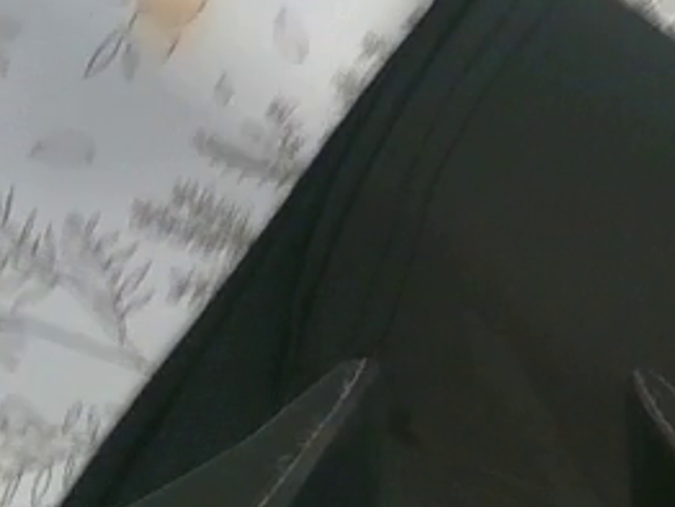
In three-dimensional space, how far apart are pixel (573,505) and pixel (96,140)?
[A] 29.5 cm
[B] 13.6 cm
=> B
From where this photo was taken, how far away is pixel (488,410)?
[A] 23.0 cm
[B] 8.8 cm
[C] 14.2 cm
[D] 5.5 cm
=> A
Give the depth of pixel (519,14) relative to the camera.
[A] 21.0 cm
[B] 44.3 cm
[C] 93.3 cm
=> A
Calculate the distance from pixel (76,256) to pixel (279,21).
[A] 12.5 cm
[B] 6.3 cm
=> B
From the camera, how far is pixel (238,232)?
[A] 46.1 cm
[B] 31.8 cm
[C] 21.9 cm
[D] 66.7 cm
=> C
At what distance from the camera does pixel (96,140) appear?
[A] 12.6 cm
[B] 36.1 cm
[C] 7.4 cm
[D] 21.3 cm
=> D
